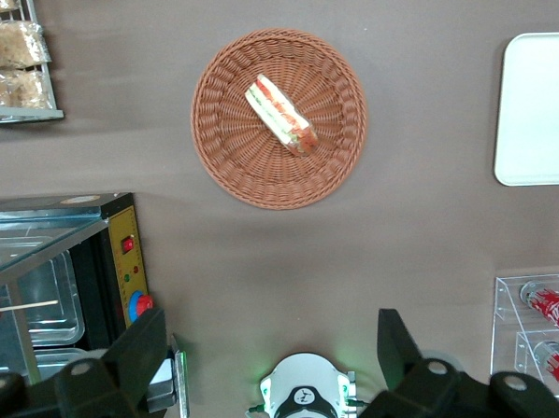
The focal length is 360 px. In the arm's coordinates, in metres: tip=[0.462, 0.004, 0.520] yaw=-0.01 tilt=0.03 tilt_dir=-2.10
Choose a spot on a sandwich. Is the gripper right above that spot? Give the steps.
Sandwich: at (280, 114)
Where the gripper would land: (297, 174)
Offset right in the image ≈ -0.022 m
Offset up in the image ≈ 0.105 m
Image right, in the arm's axes = (cos(yaw), sin(yaw)) = (cos(-0.01), sin(-0.01)) = (1.000, -0.010)
Image up, in the arm's axes = (-sin(yaw), cos(yaw)) = (0.010, 1.000)
Move = offset right × image right + offset up × image up = -0.022 × (1.000, -0.010) + 0.105 × (0.010, 1.000) = (-0.021, 0.105) m
New position = tip + move = (0.462, 0.004) + (-0.021, 0.105) = (0.441, 0.109) m
Distance to move = √((-0.021)² + 0.105²) = 0.107 m
Lined up (within 0.02 m)? 0.107 ≥ 0.02, so no
